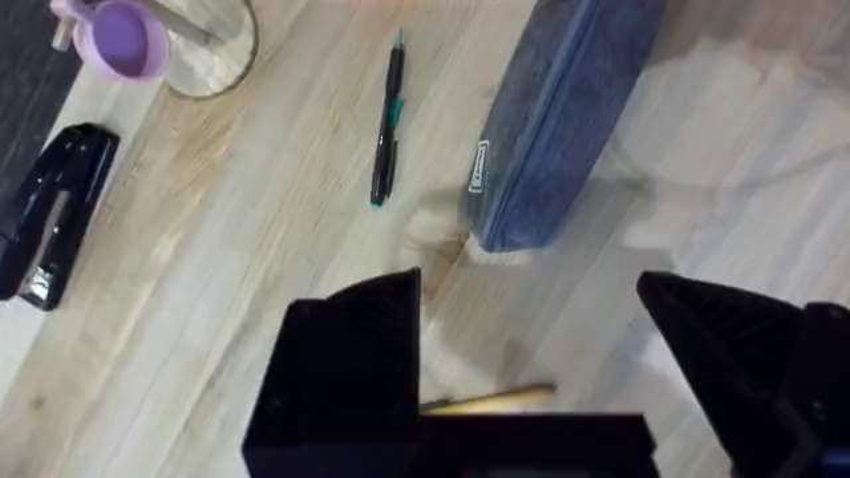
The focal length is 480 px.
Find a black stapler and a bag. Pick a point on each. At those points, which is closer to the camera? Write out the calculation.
Black stapler: pixel (53, 213), depth ≈ 44.4 cm
Bag: pixel (563, 120), depth ≈ 29.5 cm
Depths: 29.5 < 44.4
Closer to the camera: bag
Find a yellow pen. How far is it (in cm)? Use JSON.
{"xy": [489, 397], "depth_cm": 38.8}
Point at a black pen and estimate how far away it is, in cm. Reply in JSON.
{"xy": [387, 122], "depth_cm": 39.8}
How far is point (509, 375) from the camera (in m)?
0.39
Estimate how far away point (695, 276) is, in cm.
35.8
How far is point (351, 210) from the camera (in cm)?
41.3
